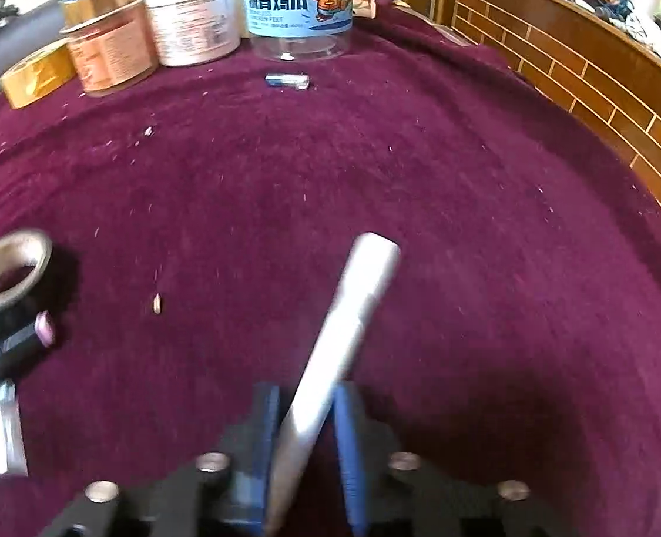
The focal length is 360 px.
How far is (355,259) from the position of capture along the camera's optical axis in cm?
15.9

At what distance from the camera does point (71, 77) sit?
0.323 metres

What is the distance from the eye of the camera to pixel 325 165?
0.199 meters

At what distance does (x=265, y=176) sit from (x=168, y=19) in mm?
213

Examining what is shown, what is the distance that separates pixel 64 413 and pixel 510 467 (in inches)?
7.28

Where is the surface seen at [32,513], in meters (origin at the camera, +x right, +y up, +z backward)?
(-0.125, -0.100, -0.085)

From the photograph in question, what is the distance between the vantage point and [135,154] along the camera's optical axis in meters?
0.209

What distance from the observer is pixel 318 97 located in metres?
0.245

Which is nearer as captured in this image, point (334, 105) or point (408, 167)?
point (408, 167)

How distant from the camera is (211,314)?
0.145 m

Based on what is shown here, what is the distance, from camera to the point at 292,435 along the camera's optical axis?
4.20 inches

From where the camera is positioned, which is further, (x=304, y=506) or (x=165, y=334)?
(x=165, y=334)

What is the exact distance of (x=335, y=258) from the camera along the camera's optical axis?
0.162 metres

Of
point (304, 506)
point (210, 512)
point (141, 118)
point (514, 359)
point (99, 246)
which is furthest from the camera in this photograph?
point (141, 118)

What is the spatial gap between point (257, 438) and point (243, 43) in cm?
37.1

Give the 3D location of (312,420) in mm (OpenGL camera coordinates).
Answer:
(-5, -50, -111)

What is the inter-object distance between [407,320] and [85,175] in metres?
0.222

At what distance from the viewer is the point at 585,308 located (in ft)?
0.504

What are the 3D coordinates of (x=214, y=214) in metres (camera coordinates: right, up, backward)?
(-0.059, 0.028, -0.176)

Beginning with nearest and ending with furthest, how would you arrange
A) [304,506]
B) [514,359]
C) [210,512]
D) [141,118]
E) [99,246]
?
[210,512], [304,506], [514,359], [99,246], [141,118]

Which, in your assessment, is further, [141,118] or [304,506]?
[141,118]

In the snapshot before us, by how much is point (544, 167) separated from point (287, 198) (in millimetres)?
178

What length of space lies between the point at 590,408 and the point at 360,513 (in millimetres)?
128
